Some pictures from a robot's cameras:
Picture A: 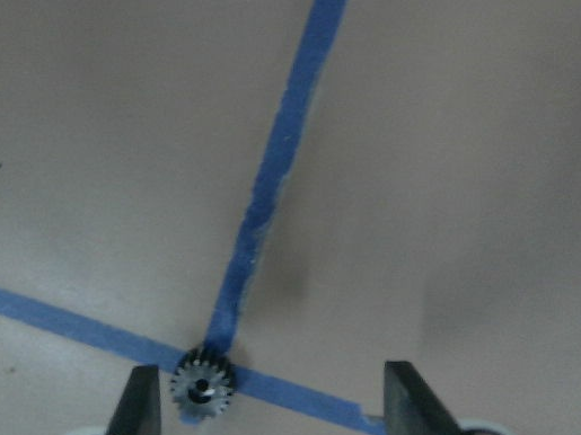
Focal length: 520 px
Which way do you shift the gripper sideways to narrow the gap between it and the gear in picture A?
left
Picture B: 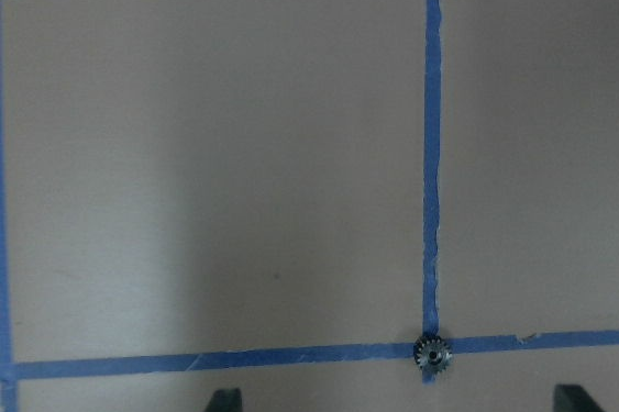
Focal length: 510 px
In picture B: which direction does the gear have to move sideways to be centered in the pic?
left
